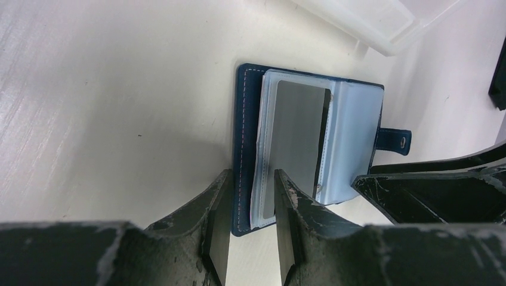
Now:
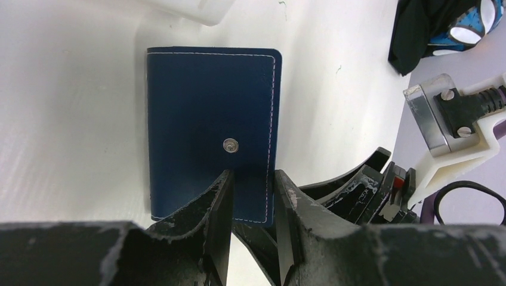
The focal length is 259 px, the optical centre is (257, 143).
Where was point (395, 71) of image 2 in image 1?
[493, 104]
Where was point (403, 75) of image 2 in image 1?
[500, 109]
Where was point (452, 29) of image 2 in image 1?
out of view
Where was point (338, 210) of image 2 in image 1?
moved
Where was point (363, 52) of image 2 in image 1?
[468, 83]
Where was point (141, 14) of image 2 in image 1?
[335, 43]
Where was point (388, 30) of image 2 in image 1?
[492, 63]
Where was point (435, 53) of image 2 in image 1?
out of view
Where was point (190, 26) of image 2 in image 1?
[358, 54]
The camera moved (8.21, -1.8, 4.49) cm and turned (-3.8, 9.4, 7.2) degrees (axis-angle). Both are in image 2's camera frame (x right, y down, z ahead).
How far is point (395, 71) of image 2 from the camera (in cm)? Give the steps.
In image 1: (493, 104)
Lens distortion: small
Without the rotation = (493, 104) rotated by (3.8, -9.4, -7.2) degrees = (421, 68)
Disparity in x = 421 − 395 = 26 px
Pixels from centre = 421 − 257 = 164 px
Depth = (focal length × move right − pixels from centre × move ahead) / disparity = (259 × 8.21 − 164 × 4.49) / 26 = (2126.39 − 736.36) / 26 = 1390.03 / 26 = 53.5 cm
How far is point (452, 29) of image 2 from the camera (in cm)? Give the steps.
In image 1: out of view, so can't triangulate
Depth ≈ 58.4 cm
